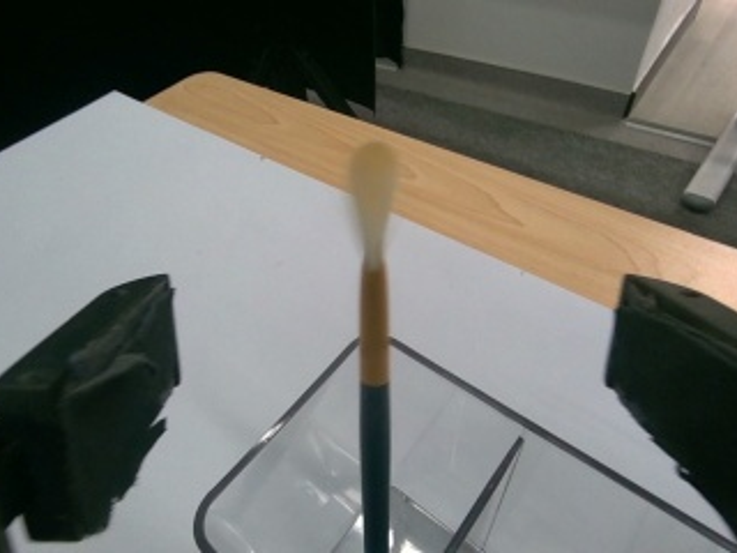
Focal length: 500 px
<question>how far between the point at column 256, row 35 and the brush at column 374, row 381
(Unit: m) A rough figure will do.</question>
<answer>roughly 1.29 meters</answer>
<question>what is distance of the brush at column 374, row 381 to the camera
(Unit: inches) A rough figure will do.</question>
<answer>roughly 5 inches</answer>
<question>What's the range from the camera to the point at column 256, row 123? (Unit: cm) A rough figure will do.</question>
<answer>roughly 43 centimeters</answer>
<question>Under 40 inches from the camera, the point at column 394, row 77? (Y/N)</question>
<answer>N</answer>
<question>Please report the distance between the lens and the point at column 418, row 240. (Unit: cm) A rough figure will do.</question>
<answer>roughly 29 centimeters</answer>
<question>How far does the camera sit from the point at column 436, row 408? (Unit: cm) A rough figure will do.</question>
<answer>roughly 13 centimeters</answer>
